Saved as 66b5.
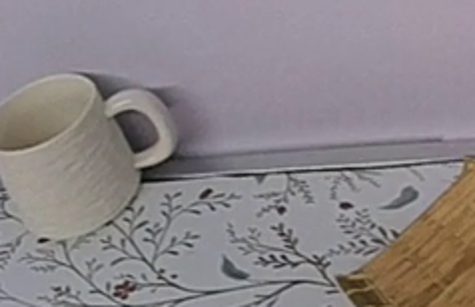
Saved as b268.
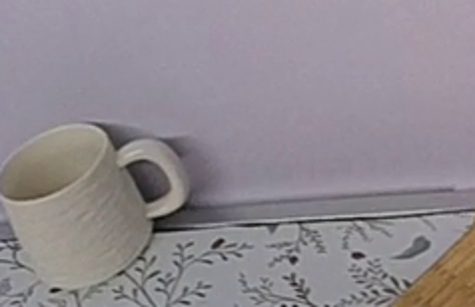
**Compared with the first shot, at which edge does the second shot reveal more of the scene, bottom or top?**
top

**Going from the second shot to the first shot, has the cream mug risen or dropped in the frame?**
risen

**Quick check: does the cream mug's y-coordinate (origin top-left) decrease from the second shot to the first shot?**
yes

